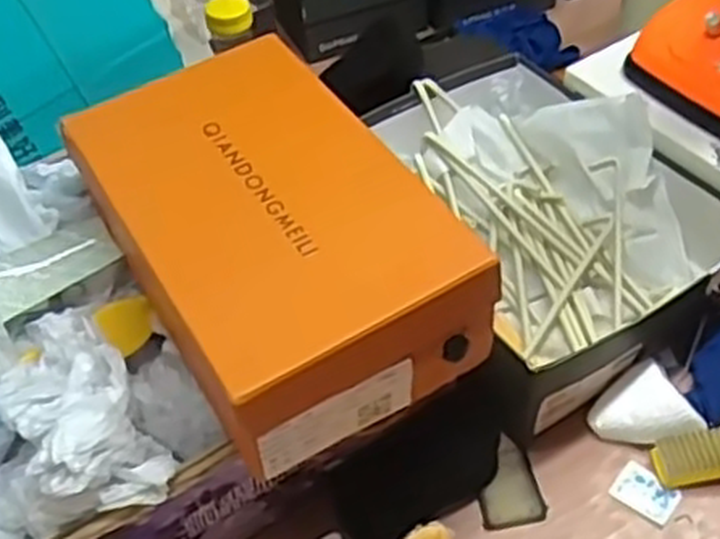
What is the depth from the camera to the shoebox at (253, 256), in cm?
61.9
